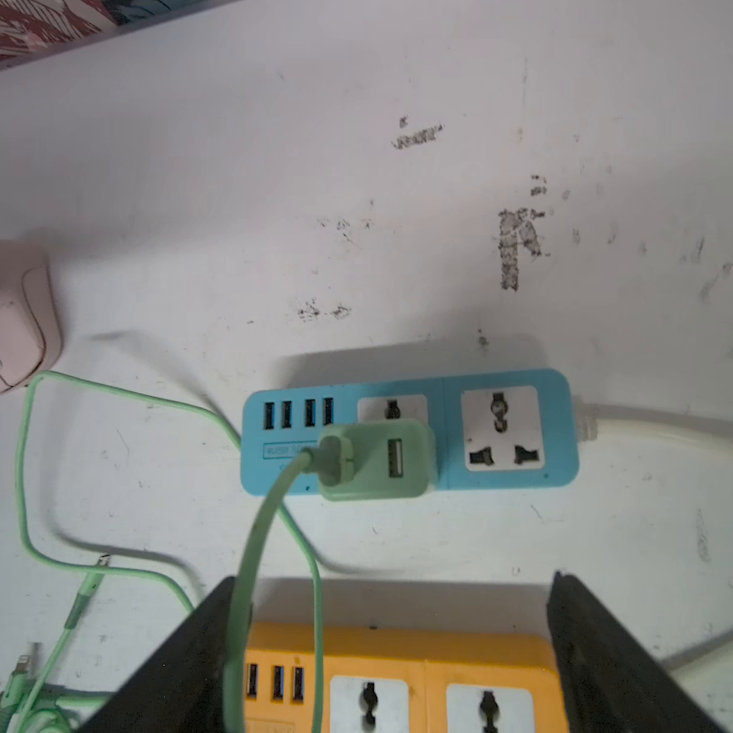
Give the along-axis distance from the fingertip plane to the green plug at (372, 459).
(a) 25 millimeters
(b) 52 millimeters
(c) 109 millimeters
(b) 52 millimeters
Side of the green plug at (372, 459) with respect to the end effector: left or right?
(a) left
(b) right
(a) left
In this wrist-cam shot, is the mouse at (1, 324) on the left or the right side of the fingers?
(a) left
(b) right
(a) left
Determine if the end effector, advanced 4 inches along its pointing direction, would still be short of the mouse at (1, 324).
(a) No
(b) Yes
(b) Yes
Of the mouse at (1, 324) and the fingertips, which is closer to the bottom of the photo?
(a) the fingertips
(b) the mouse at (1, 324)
(a) the fingertips
